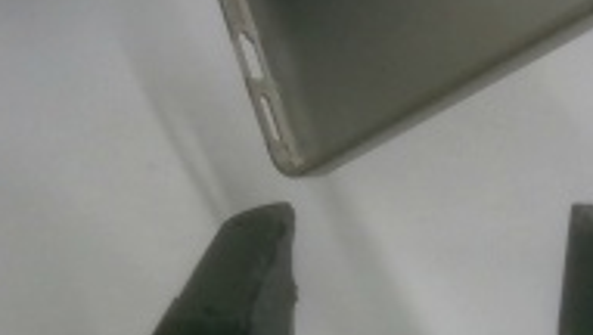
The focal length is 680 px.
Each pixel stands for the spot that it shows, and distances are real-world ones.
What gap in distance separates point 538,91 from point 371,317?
0.428ft

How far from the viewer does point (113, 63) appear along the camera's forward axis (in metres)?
0.253

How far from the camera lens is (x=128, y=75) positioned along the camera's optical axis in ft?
0.823

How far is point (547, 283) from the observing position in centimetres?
21.4

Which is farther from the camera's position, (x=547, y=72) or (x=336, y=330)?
(x=547, y=72)

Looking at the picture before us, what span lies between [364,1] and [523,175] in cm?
11.0

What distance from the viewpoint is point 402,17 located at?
0.158 meters

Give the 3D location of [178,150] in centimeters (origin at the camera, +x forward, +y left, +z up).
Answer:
(23.2, 3.9, 0.5)

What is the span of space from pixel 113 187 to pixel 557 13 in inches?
5.71

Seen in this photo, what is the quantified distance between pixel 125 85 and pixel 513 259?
14.8 cm

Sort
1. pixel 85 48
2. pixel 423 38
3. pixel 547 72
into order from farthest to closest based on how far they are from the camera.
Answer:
pixel 547 72
pixel 85 48
pixel 423 38

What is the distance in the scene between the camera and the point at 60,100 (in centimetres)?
24.0

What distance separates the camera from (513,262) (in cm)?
21.8

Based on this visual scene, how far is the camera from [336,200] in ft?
0.743

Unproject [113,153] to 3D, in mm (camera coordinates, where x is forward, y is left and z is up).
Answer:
(229, 59, 4)

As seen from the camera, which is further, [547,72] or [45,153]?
[547,72]

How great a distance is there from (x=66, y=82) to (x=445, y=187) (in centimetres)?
13.7

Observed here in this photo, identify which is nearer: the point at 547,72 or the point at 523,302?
the point at 523,302

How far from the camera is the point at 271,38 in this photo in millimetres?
188

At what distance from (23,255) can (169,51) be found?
0.096 meters

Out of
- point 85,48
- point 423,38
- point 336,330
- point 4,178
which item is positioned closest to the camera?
point 423,38

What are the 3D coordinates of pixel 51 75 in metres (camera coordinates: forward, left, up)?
(0.247, 0.084, 0.031)

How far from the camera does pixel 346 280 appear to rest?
8.17 inches
